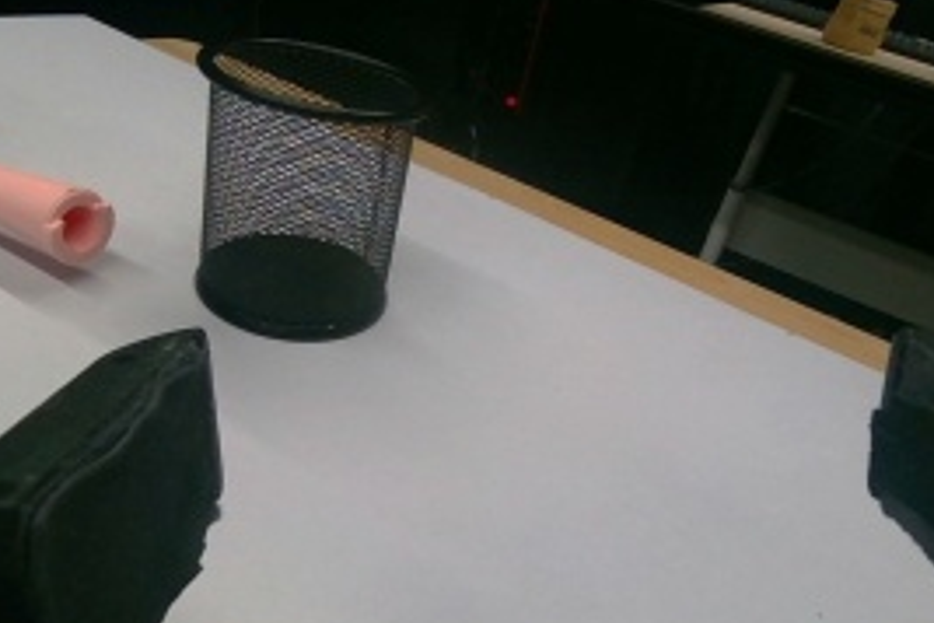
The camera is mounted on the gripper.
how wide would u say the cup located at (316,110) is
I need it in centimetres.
Something like 7.4 cm.
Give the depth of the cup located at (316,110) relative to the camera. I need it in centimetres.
About 25.9 cm.
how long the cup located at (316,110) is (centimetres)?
About 12.6 cm, I think.
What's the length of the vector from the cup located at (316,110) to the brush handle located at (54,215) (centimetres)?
Somewhere around 11.6 cm.
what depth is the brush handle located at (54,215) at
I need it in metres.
Roughly 0.289 m.
